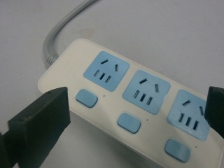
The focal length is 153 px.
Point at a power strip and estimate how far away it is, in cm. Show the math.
Pixel: (133, 101)
Endpoints: (54, 63), (222, 151)
Apparent span = sqrt((222 - 54)**2 + (151 - 63)**2) = 190 px
Actual span ~ 16.2 cm
Distance = focal length * actual span / apparent span = 153 * 16.2 / 190 = 13.0 cm
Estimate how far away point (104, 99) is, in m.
0.132
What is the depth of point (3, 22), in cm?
20.7
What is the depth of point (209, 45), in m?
0.194
